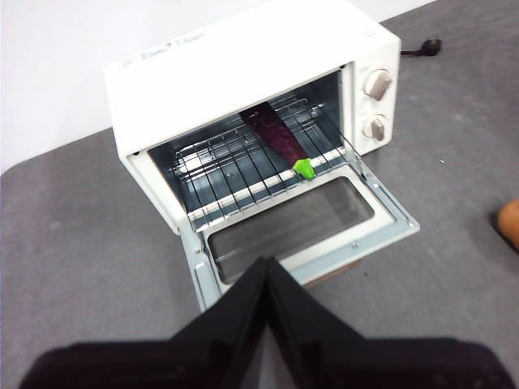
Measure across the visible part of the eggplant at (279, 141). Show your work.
Actual size: about 3.6 cm
Endpoints: (272, 149), (290, 131)
Apparent size = sqrt((290 - 272)^2 + (149 - 131)^2) = 25 px
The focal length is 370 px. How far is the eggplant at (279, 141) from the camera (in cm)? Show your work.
Distance = focal length * actual size / apparent size = 370 * 3.6 / 25 = 53.3 cm
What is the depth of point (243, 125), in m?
0.64
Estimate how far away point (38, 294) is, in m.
0.56
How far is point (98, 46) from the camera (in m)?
0.67
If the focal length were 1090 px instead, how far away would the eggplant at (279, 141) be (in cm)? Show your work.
Distance = focal length * actual size / apparent size = 1090 * 3.6 / 25 = 157.0 cm
